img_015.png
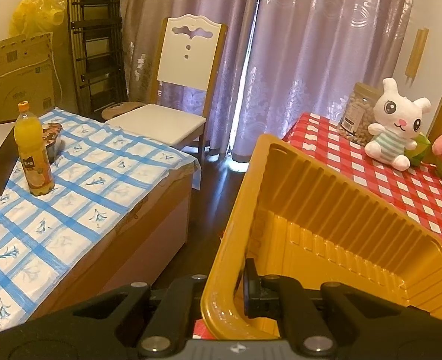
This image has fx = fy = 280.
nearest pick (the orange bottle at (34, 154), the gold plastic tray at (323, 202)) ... the gold plastic tray
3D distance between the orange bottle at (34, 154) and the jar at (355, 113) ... 82.8 cm
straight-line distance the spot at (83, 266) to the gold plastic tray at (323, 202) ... 54.4 cm
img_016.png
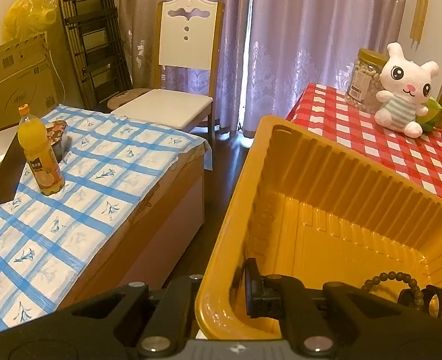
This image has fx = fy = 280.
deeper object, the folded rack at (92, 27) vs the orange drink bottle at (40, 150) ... the folded rack
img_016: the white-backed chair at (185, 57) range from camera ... 135.7 cm
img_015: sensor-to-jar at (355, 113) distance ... 57.8 cm
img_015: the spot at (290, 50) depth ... 139.6 cm
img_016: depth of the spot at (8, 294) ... 44.3 cm
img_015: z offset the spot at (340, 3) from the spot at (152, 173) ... 33.6 cm
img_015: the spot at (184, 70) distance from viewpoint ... 138.6 cm
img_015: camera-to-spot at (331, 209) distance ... 26.9 cm
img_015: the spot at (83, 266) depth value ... 56.2 cm
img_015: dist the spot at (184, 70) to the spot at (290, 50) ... 59.1 cm
